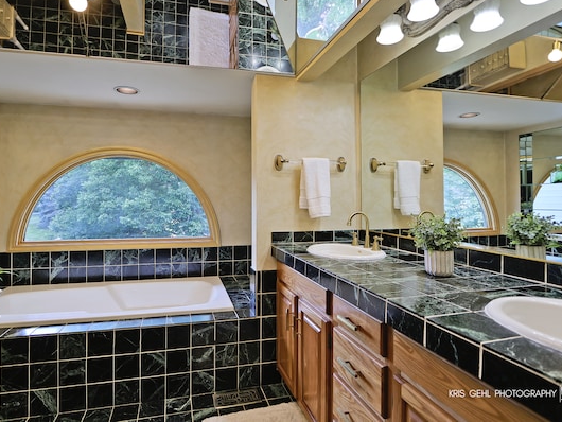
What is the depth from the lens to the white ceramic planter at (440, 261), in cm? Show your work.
Opposite edges: (423, 263), (454, 263)
Real span across the line of sight ≈ 12.7 cm
Apparent span = 454 - 423 = 31 px
Focal length ≈ 310 px
Depth = focal length × real span / apparent span = 310 × 12.7 / 31 = 127.0 cm
